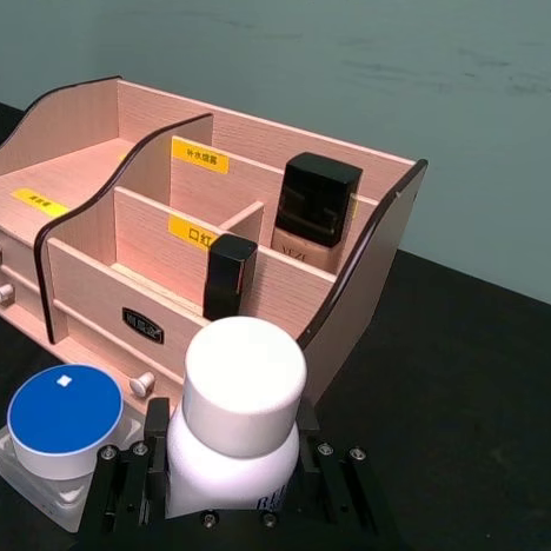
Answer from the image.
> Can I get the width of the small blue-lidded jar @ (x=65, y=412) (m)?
0.051 m
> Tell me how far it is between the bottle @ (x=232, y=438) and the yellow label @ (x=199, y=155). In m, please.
0.241 m
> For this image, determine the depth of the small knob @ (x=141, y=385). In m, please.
0.273 m
